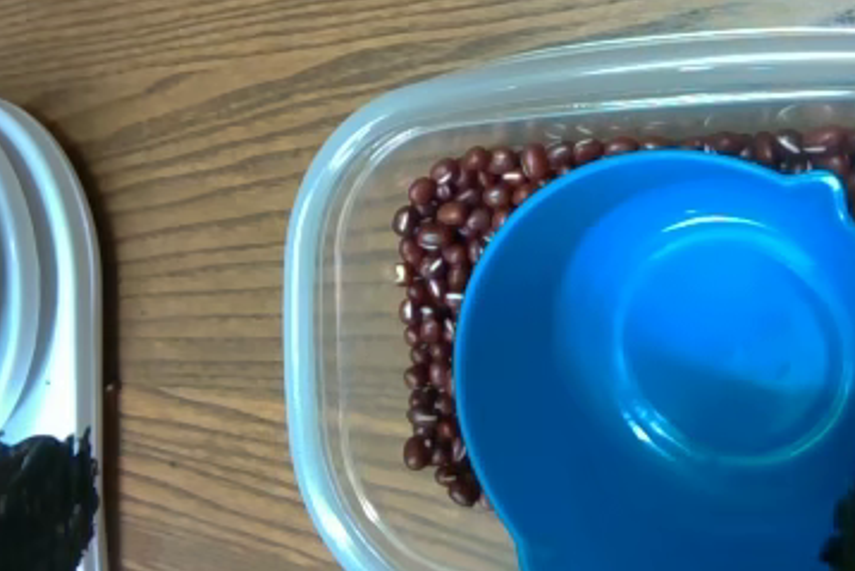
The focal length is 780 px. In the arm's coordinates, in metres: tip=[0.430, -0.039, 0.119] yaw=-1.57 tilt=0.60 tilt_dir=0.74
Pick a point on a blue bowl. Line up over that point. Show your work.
Blue bowl: pixel (693, 354)
Where the gripper would land: (644, 352)
Gap right in the picture ≈ 0.011 m
Gap up in the picture ≈ 0.000 m
Picture right, in the arm's axes = (cos(yaw), sin(yaw)) = (cos(-1.57), sin(-1.57)) = (0.001, -1.000)
Picture up, in the arm's axes = (-sin(yaw), cos(yaw)) = (1.000, 0.001)
Move = gap right · picture right + gap up · picture up = 0.011 · (0.001, -1.000) + 0.000 · (1.000, 0.001) = (0.000, -0.011) m
Goal = tip + move = (0.430, -0.039) + (0.000, -0.011) = (0.430, -0.050) m
Length of the move = √(0.000² + (-0.011)²) = 0.011 m
Lined up before moving (within 0.02 m)? 0.011 < 0.02, so yes
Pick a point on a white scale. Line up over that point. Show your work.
White scale: pixel (37, 393)
Where the gripper would land: (644, 352)
Gap right in the picture ≈ -0.233 m
Gap up in the picture ≈ -0.040 m
Picture right, in the arm's axes = (cos(yaw), sin(yaw)) = (cos(-1.57), sin(-1.57)) = (0.001, -1.000)
Picture up, in the arm's axes = (-sin(yaw), cos(yaw)) = (1.000, 0.001)
Move = gap right · picture right + gap up · picture up = -0.233 · (0.001, -1.000) + (-0.040) · (1.000, 0.001) = (-0.040, 0.233) m
Goal = tip + move = (0.430, -0.039) + (-0.040, 0.233) = (0.390, 0.194) m
Length of the move = √((-0.040)² + 0.233²) = 0.236 m
Lined up before moving (within 0.02 m)? 0.236 ≥ 0.02, so no
